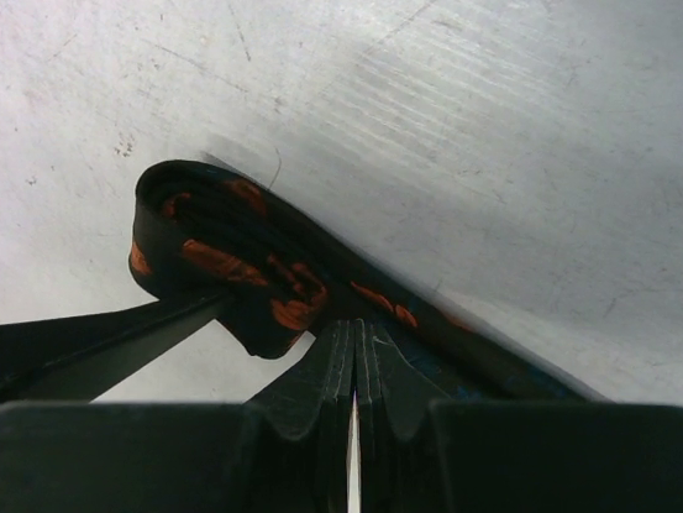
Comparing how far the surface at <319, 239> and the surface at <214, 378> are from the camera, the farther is the surface at <214, 378>.
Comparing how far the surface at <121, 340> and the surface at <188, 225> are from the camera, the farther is the surface at <188, 225>.
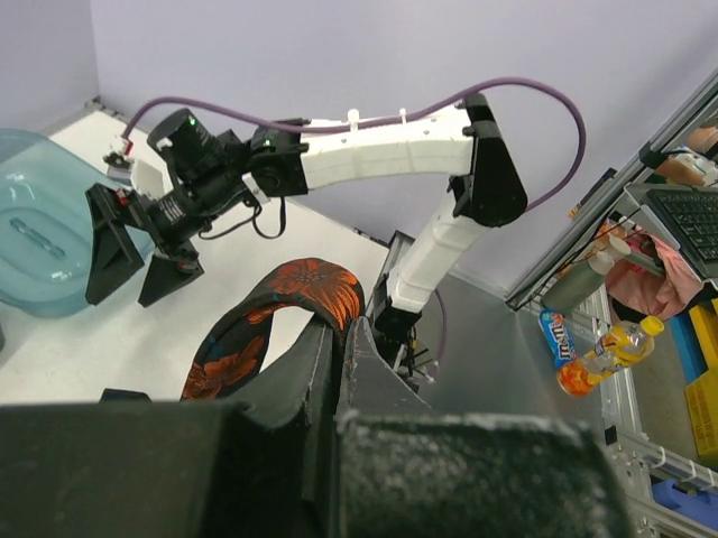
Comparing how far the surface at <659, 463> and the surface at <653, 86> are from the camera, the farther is the surface at <659, 463>.
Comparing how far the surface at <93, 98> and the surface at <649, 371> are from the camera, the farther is the surface at <649, 371>.
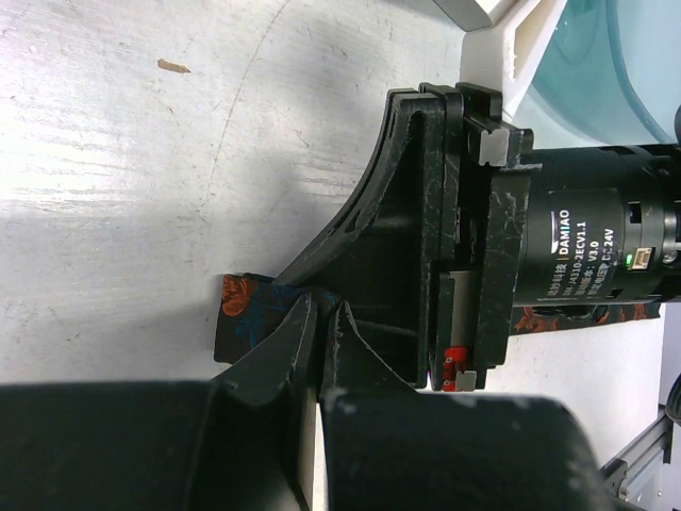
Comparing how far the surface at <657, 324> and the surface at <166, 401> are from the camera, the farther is the surface at <657, 324>.
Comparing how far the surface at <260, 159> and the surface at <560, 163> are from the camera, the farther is the surface at <260, 159>.
